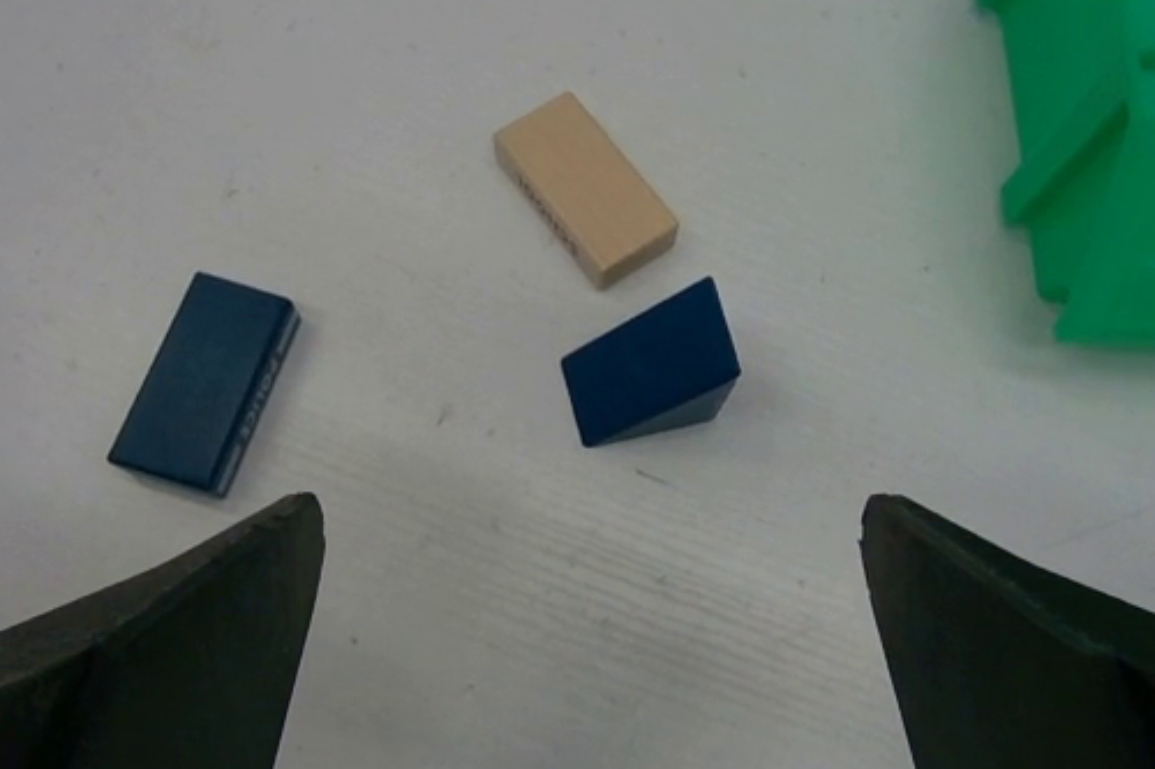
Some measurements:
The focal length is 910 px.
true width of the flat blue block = 3.2 centimetres
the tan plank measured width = 3.1 centimetres
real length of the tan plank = 6.0 centimetres
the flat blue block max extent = 5.8 centimetres
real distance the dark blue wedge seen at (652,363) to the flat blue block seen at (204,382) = 12.3 centimetres
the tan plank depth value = 27.4 centimetres
